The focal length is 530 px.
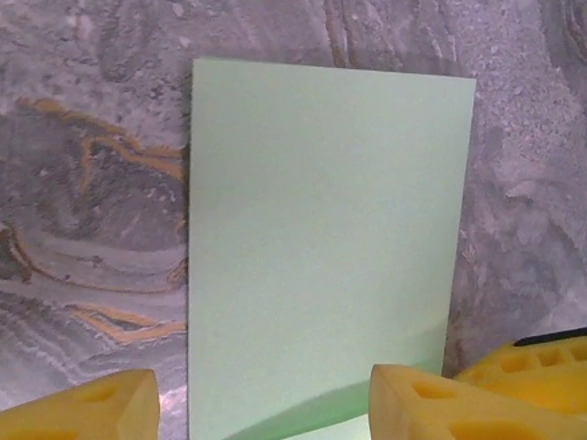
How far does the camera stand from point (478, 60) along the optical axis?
18.3 cm

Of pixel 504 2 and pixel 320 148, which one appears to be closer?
pixel 320 148

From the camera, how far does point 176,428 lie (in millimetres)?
132

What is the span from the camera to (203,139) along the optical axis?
12.1 centimetres

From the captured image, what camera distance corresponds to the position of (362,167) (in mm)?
156

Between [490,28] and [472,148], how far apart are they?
4.2cm

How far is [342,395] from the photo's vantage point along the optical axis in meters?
0.17

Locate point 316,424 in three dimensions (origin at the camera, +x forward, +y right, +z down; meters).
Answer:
(0.163, 0.007, 0.062)

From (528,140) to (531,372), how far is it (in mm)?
88

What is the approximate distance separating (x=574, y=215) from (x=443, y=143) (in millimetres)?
107

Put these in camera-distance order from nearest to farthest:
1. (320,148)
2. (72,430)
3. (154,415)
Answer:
(72,430)
(154,415)
(320,148)

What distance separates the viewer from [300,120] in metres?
0.14

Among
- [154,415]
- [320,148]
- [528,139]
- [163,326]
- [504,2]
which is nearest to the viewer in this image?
[154,415]

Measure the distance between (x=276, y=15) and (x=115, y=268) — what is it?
0.07 meters

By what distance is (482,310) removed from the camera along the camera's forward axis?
213 millimetres

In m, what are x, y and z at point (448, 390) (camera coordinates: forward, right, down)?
(0.082, 0.023, 0.026)

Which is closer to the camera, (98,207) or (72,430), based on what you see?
(72,430)

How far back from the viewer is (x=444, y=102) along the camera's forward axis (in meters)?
0.17

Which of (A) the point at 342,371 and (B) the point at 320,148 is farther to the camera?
(A) the point at 342,371

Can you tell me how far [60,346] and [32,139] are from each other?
0.04 metres

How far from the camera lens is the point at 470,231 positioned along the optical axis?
198 mm

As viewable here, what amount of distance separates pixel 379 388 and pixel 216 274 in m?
0.06

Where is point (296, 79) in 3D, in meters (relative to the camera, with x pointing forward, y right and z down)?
(0.135, 0.001, -0.037)
